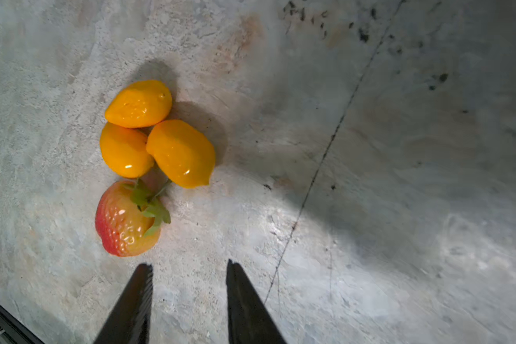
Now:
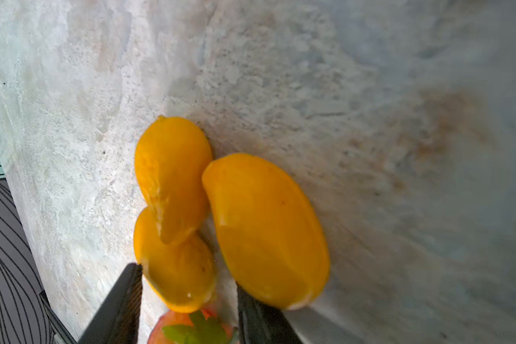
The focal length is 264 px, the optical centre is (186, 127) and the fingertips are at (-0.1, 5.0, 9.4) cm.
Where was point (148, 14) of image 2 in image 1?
out of view
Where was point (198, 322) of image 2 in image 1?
[139, 182]
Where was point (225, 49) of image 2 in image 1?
[161, 4]
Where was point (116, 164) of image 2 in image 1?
[83, 99]
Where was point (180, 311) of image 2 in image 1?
[128, 177]
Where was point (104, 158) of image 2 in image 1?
[73, 97]
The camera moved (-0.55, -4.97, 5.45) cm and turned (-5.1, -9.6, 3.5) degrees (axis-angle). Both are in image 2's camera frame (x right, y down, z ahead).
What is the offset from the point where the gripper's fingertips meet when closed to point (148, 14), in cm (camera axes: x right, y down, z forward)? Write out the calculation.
Match in image 1: out of view, so can't triangulate
Depth by eye: about 9.2 cm
Right of the camera: about -1.3 cm
Down from the camera: about -3.7 cm
Offset = (right, down, depth) - fingertips = (-1.3, -3.7, 9.2) - (-0.1, 5.0, 9.4) = (-1.2, -8.7, -0.2) cm
Between the fingers? no
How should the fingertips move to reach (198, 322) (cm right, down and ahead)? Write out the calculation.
Match in image 1: (139, 182)
Lens distortion: small
Without the rotation = (139, 182) rotated by (5.1, 9.6, -3.5) degrees = (187, 159)
Shift in y = 159 - 322 = -163 px
Pixels from centre = 159 - 127 = 32 px
Depth = (focal length * move down - pixels from centre * move ahead) / shift = (264 * (-4.97) - 32 * 5.45) / (-163) = (-1312.08 - 174.4) / (-163) = -1486.48 / (-163) = 9.1 cm
Right of the camera: about 0.4 cm
Down from the camera: about 6.3 cm
Offset = (right, down, depth) - fingertips = (0.4, 6.3, 9.1) - (-0.1, 5.0, 9.4) = (0.5, 1.3, -0.3) cm
Between the fingers? yes
